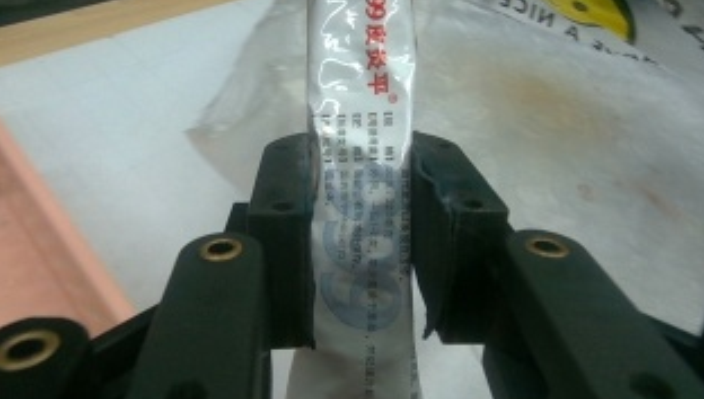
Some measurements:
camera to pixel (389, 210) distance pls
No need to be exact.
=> 96 millimeters
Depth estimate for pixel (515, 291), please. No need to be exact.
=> 73 millimeters
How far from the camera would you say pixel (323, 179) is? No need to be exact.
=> 94 millimeters
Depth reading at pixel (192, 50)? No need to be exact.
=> 383 millimeters
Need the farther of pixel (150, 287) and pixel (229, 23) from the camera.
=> pixel (229, 23)
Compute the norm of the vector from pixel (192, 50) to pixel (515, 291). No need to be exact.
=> 369 millimeters
